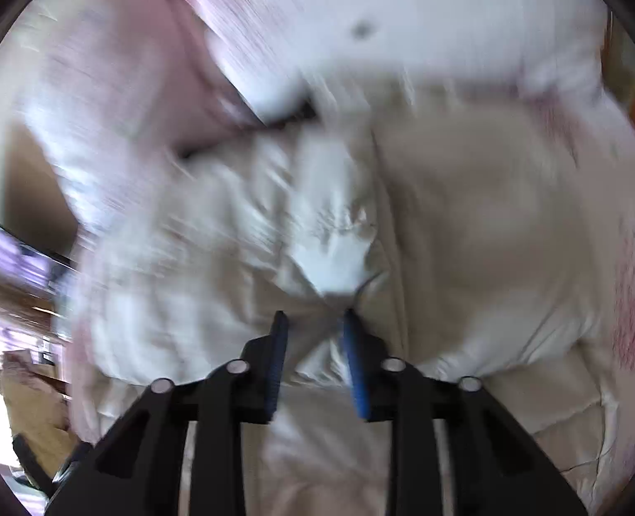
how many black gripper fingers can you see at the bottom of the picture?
there are two black gripper fingers.
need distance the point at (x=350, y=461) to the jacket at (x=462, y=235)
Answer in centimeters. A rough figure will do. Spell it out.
Fifteen centimetres
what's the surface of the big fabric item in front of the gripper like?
shiny, puffy and wrinkled
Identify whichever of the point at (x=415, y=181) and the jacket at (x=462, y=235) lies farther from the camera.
The point at (x=415, y=181)
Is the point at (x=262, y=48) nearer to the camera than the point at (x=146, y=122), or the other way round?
The point at (x=262, y=48)
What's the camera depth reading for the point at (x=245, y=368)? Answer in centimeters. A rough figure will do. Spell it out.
Seven centimetres
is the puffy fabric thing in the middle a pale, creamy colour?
yes, it's a pale cream or beige colour.
